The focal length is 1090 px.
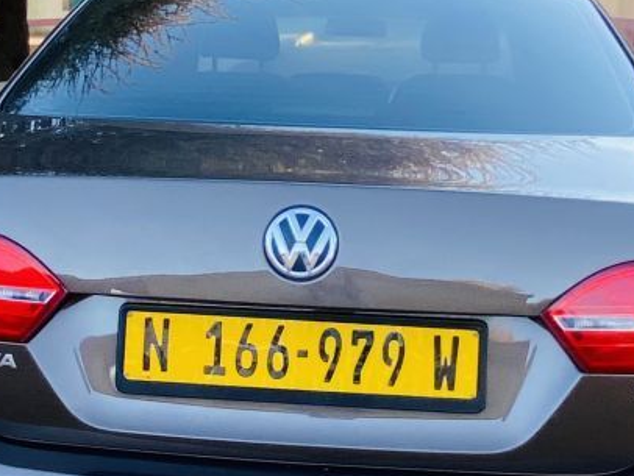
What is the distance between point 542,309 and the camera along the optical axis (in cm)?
173

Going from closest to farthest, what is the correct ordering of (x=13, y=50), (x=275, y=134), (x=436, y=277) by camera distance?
(x=436, y=277) < (x=275, y=134) < (x=13, y=50)

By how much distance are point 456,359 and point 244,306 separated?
347 mm

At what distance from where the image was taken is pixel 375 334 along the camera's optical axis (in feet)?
5.67

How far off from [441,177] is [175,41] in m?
0.98

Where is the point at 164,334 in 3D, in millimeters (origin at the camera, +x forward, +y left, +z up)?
(1760, 248, -157)

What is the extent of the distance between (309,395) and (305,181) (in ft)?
1.14

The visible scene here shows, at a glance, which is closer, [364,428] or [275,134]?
[364,428]

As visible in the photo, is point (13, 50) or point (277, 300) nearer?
point (277, 300)

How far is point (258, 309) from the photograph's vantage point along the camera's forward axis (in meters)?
1.73

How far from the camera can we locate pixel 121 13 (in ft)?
9.05

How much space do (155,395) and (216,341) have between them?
0.45 ft

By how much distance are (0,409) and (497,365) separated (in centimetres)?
82

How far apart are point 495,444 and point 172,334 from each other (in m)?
0.54

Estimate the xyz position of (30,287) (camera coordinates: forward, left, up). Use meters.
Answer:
(1.78, 0.47, -0.08)

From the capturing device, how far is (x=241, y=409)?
1749mm

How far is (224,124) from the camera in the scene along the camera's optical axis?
2158 mm

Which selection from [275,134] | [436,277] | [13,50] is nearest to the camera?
[436,277]

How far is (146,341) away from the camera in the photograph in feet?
5.78

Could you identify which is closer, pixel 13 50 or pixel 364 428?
pixel 364 428

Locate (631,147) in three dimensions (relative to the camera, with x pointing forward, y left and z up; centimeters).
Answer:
(216, -62, 18)

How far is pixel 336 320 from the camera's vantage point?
67.9 inches

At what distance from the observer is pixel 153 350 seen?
1.76 m
